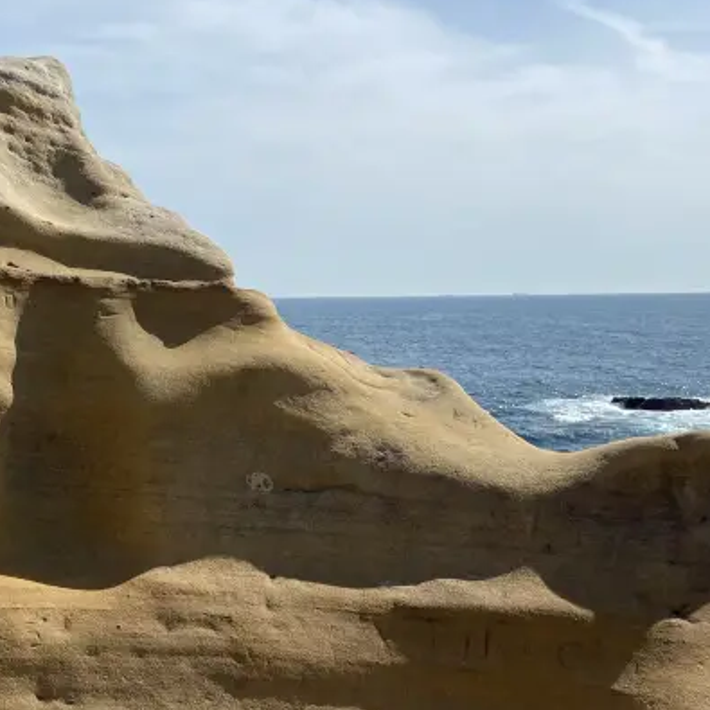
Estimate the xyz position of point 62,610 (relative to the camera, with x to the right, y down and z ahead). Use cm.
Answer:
(-214, 186, 761)

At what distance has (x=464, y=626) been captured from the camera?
8.10 m

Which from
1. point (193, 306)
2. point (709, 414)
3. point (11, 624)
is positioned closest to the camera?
point (11, 624)

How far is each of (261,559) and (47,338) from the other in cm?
249

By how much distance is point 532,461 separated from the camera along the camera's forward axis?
28.6 ft

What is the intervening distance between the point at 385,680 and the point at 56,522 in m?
2.84

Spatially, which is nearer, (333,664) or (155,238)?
(333,664)

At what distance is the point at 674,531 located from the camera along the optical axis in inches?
328

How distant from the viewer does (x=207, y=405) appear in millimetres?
8601

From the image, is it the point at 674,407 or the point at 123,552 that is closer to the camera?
the point at 123,552

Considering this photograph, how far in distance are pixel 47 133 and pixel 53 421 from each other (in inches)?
138

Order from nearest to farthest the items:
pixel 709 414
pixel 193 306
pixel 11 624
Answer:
pixel 11 624 → pixel 193 306 → pixel 709 414

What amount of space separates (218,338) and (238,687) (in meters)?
2.88

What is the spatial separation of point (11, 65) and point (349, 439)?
17.6ft

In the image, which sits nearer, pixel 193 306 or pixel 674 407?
pixel 193 306

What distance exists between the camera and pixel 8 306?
8493 millimetres

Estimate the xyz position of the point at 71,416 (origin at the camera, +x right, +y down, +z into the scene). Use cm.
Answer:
(-228, 49, 846)

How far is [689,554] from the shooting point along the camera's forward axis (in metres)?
8.21

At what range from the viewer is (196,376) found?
8.65 metres

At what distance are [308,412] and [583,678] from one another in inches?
115

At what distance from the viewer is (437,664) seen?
26.4 ft

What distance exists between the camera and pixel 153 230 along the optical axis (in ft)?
31.1

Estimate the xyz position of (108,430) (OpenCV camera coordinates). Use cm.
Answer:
(-198, 60, 849)
